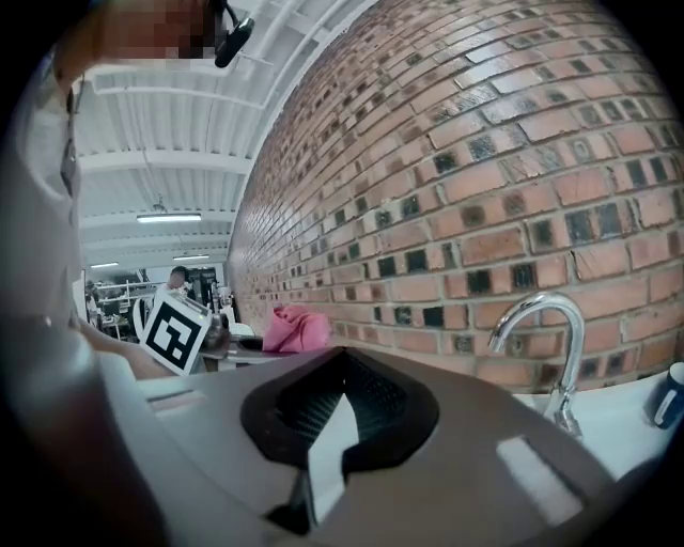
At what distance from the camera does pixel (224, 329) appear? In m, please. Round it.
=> 0.18 metres
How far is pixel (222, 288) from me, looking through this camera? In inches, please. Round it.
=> 138 inches
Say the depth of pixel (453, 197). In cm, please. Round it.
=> 26 centimetres
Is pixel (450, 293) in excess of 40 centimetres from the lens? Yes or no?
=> no
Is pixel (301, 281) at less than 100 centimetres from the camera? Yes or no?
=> yes
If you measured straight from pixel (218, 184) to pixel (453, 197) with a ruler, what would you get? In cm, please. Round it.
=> 340 centimetres
